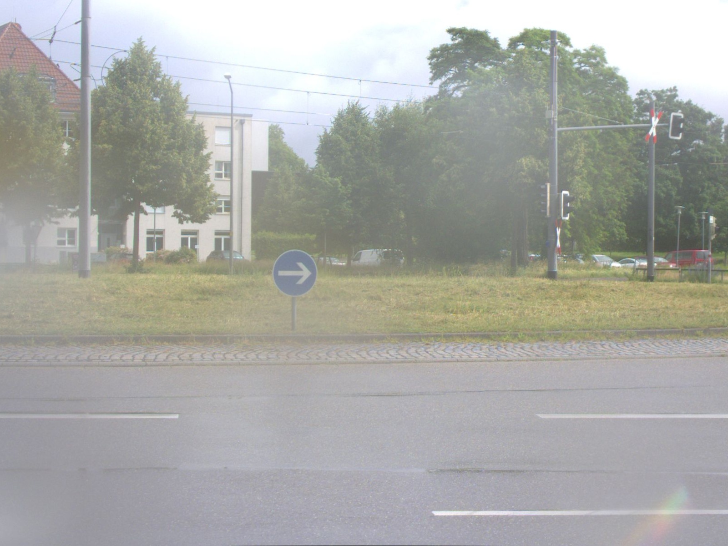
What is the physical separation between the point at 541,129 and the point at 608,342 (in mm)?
57286

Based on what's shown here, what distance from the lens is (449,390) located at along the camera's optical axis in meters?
14.8

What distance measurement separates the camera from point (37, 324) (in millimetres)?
19574

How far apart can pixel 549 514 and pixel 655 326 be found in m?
13.2

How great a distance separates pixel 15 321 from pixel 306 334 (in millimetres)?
3813

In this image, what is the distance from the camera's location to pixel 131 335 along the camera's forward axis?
736 inches

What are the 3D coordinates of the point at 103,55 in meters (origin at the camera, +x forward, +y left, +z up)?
(42.90, 7.18, 5.95)

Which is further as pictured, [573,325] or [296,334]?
[573,325]

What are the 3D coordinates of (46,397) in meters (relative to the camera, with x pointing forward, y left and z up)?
(13.60, 2.77, -1.08)

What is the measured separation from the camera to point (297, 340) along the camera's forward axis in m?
19.4

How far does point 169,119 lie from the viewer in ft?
260

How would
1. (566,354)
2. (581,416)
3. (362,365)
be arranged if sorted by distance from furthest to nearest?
(566,354)
(362,365)
(581,416)

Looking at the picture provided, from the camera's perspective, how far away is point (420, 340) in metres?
19.6

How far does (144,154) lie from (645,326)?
60312 mm

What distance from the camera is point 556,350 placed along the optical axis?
736 inches

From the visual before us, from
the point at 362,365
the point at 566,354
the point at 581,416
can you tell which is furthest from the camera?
the point at 566,354

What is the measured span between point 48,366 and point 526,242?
63553 mm

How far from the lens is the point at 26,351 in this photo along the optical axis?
1733 cm

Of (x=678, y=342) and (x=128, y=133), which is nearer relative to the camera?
(x=678, y=342)

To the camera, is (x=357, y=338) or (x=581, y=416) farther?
(x=357, y=338)

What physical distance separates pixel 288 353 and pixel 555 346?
3686 millimetres

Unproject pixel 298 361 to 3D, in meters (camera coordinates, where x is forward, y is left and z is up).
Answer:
(17.07, 0.72, -0.96)

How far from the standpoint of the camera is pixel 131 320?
67.0 feet
